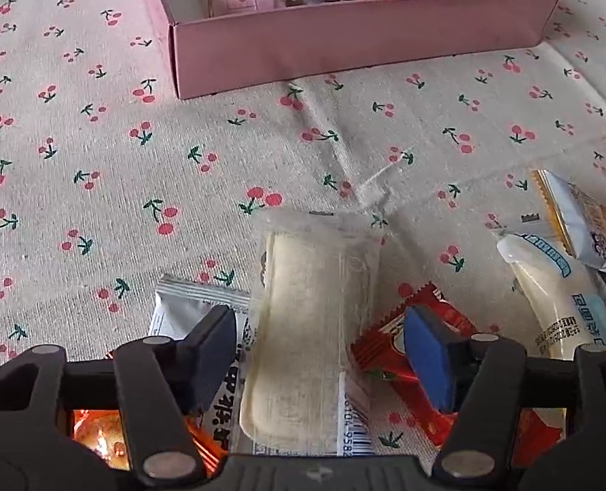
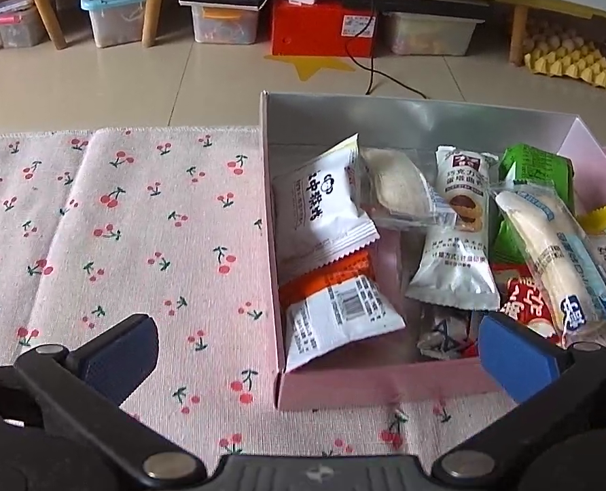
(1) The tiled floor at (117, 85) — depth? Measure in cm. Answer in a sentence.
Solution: Along the camera's viewing axis, the tiled floor at (117, 85) is 94.3 centimetres out.
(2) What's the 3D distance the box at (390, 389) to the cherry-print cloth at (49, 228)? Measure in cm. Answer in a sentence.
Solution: The real-world distance between the box at (390, 389) and the cherry-print cloth at (49, 228) is approximately 22.0 centimetres.
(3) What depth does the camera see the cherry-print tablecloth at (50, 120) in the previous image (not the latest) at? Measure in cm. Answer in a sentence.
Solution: The distance between the camera and the cherry-print tablecloth at (50, 120) in the previous image (not the latest) comes out to 22.2 centimetres.
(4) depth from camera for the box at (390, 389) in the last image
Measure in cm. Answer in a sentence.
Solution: Along the camera's viewing axis, the box at (390, 389) in the last image is 22.0 centimetres out.
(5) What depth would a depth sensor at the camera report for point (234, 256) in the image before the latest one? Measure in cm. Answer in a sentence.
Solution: The camera sees point (234, 256) in the image before the latest one at a depth of 19.4 centimetres.
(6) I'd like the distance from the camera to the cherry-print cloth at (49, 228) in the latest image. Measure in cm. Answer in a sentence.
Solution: From the look of it, the cherry-print cloth at (49, 228) in the latest image is 28.7 centimetres from the camera.
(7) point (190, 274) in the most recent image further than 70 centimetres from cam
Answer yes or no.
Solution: No.
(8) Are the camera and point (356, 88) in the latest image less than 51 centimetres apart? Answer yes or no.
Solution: No.
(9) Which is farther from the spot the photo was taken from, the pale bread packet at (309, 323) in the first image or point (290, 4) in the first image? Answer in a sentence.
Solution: Between the pale bread packet at (309, 323) in the first image and point (290, 4) in the first image, the greater distance from the camera belongs to point (290, 4) in the first image.
